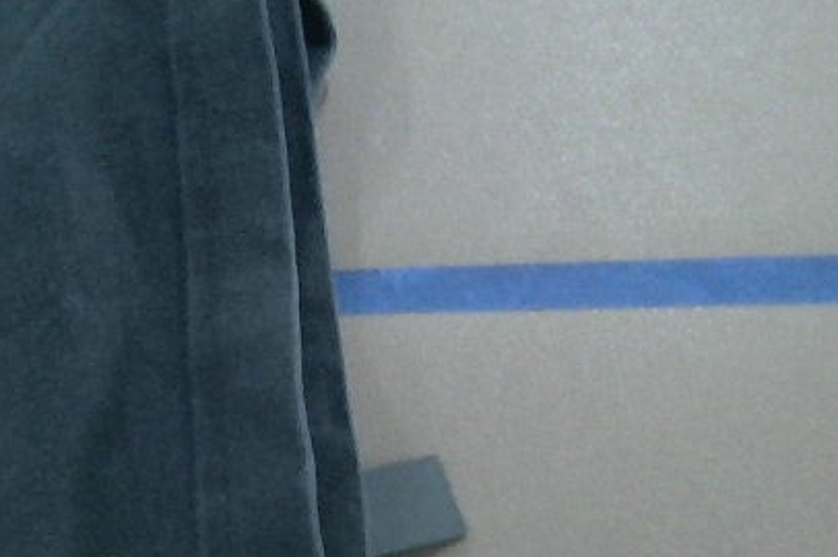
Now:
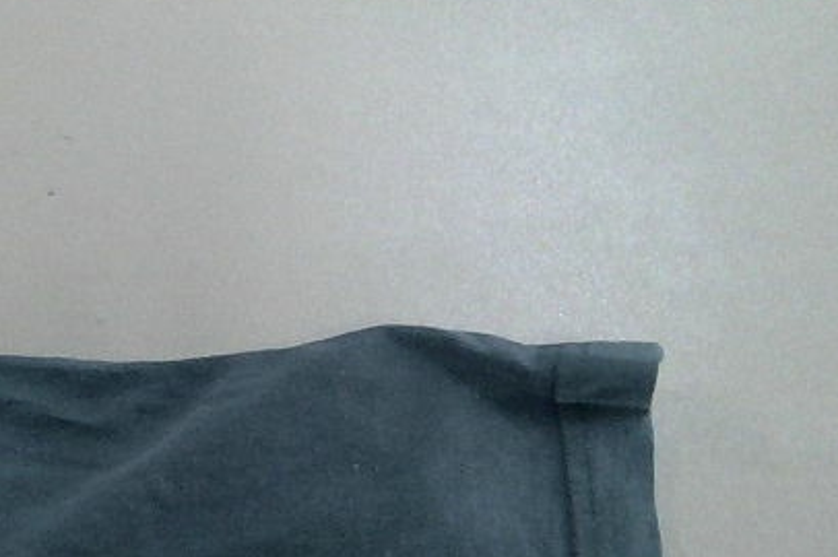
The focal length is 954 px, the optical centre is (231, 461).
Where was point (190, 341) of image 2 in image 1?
out of view
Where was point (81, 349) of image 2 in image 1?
out of view
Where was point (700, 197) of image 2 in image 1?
out of view
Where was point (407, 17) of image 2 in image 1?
out of view
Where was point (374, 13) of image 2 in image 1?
out of view
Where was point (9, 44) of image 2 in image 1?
out of view
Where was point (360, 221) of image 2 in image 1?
out of view
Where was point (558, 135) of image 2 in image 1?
out of view
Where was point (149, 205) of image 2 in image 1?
out of view
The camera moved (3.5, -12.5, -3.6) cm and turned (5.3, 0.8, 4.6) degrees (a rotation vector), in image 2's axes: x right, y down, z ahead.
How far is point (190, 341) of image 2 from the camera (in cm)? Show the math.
Match in image 1: out of view, so can't triangulate
Depth by eye ≈ 28.0 cm
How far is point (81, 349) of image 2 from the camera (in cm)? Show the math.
Match in image 1: out of view, so can't triangulate
Depth by eye ≈ 28.4 cm
